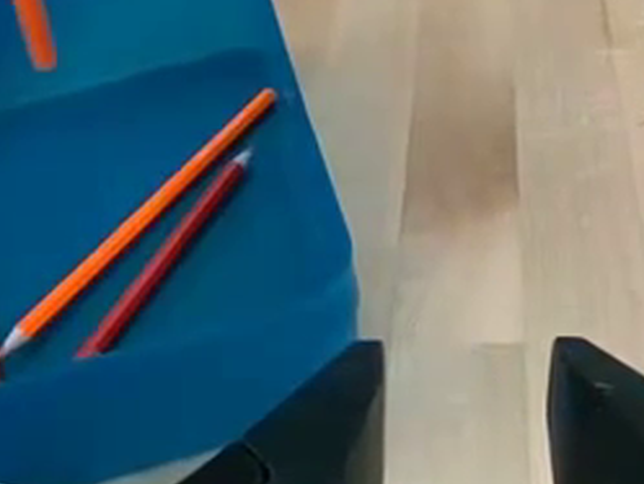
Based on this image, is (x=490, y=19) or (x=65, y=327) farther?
(x=490, y=19)

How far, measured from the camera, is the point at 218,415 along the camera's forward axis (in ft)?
0.88

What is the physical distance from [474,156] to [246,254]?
10.5 centimetres

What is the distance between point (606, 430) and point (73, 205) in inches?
13.08

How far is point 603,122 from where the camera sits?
1.166 ft

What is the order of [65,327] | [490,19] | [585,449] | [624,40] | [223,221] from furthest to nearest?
[490,19] → [624,40] → [223,221] → [65,327] → [585,449]

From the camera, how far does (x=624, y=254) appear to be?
30.5 centimetres

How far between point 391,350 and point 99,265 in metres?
0.12

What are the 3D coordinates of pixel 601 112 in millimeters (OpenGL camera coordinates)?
(124, 57, -361)

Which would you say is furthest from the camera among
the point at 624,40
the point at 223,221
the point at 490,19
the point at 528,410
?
the point at 490,19

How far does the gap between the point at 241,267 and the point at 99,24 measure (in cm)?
16.7

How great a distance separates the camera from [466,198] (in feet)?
1.12

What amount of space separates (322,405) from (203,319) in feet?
0.80

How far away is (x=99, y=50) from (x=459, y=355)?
0.834 ft

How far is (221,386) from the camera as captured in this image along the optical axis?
0.26 metres

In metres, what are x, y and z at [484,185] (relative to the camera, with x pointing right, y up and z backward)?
(0.068, 0.024, -0.344)

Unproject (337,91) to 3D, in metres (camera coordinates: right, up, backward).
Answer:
(0.008, 0.073, -0.407)

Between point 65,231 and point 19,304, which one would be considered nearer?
point 19,304

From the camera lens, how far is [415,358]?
0.957 feet

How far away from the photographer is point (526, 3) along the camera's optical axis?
1.407 feet

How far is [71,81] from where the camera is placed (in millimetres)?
441

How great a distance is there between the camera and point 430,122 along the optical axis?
377mm

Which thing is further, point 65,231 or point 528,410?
point 65,231
